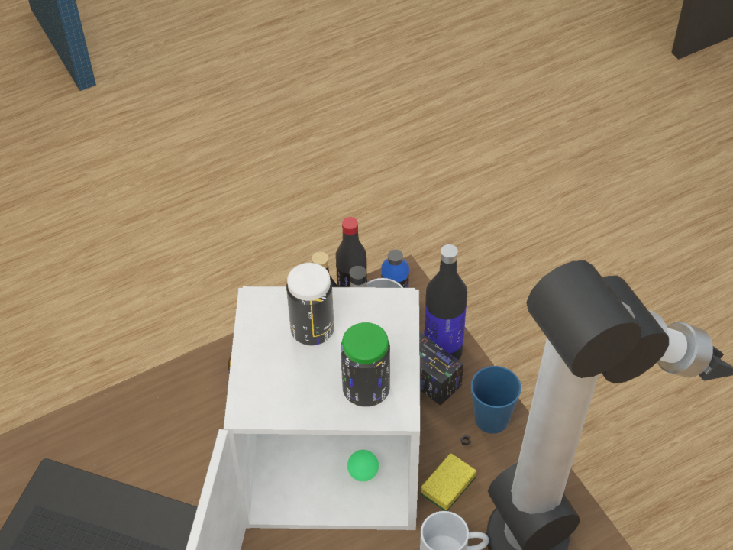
**Please give distance of the mug at column 448, row 533 from the bottle at column 447, row 305. I need it in feet. Number only.**
1.3

**Tell me: the mug at column 448, row 533 or the jar at column 365, row 364, which is nearer the camera?**
jar

**distance from camera to the bottle at column 447, row 305 in feet? Number only.**
7.4

**What distance separates pixel column 167, row 378 from the camera in feet? Number only.**
7.9

